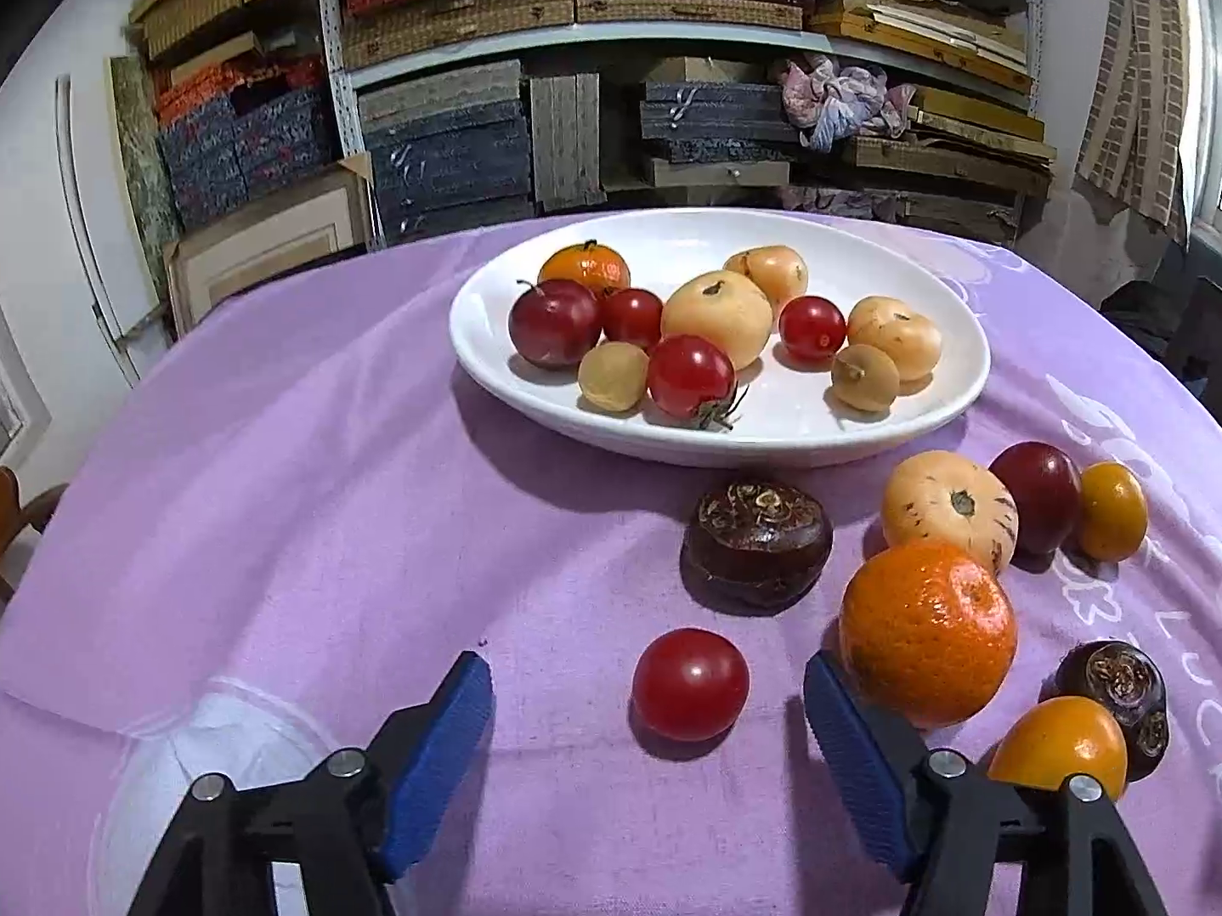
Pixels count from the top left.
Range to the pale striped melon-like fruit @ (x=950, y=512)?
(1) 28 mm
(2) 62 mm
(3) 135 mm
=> 3
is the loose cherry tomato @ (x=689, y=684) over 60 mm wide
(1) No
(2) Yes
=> 1
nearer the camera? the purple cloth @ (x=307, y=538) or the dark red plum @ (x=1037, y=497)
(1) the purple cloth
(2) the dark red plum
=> 2
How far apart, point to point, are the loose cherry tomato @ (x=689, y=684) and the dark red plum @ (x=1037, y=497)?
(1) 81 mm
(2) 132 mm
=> 2
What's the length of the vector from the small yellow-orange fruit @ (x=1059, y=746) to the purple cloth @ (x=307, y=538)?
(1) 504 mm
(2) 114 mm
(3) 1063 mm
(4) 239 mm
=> 4
